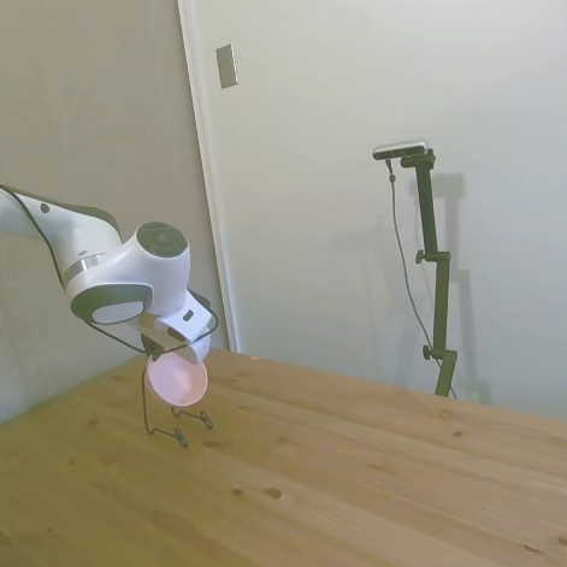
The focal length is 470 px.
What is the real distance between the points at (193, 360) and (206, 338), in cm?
5.0
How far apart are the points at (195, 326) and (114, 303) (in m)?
0.158
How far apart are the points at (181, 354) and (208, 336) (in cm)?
6.4
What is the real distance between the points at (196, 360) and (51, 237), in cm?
29.9
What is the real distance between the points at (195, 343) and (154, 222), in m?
0.213
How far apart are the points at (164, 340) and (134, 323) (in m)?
0.063
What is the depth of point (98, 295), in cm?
61.8
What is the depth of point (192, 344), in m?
0.758
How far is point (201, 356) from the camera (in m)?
0.797
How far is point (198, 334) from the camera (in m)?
0.748
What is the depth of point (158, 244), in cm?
63.1
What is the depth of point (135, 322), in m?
0.816
